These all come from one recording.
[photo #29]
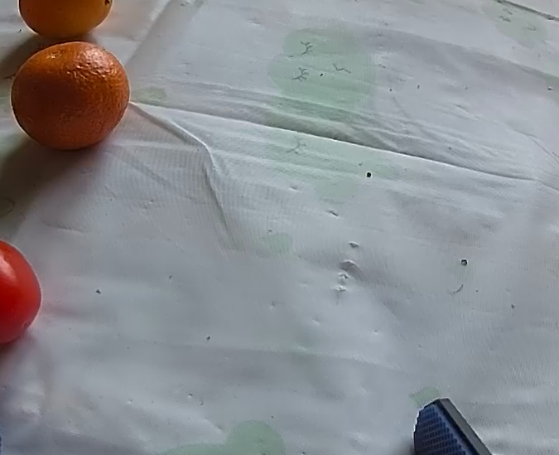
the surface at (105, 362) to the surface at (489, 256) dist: 5 inches.
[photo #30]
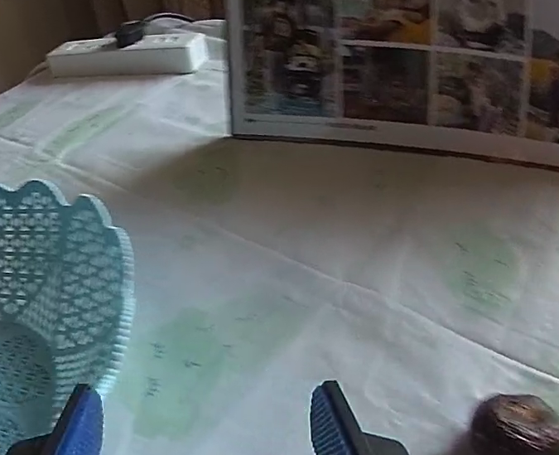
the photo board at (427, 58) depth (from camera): 13 inches.
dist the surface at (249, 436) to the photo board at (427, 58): 10 inches.
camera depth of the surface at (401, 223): 12 inches.
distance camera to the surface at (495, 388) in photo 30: 8 inches.
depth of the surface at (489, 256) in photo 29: 6 inches.
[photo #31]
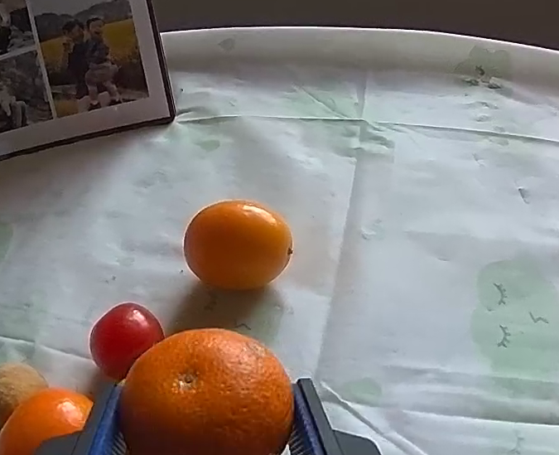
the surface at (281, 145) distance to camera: 12 inches.
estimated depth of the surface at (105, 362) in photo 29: 5 inches.
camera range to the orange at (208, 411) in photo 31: 4 inches.
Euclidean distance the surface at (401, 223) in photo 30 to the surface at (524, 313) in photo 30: 4 inches.
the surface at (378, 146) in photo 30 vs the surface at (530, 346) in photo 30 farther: The surface at (378, 146) in photo 30.
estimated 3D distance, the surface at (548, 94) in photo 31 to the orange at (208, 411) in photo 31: 14 inches.
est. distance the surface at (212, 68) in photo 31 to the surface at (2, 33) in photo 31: 6 inches.
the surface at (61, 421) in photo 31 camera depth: 5 inches.
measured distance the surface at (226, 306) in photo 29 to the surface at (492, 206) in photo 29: 4 inches.
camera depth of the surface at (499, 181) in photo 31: 10 inches.
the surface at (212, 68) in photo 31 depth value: 15 inches.
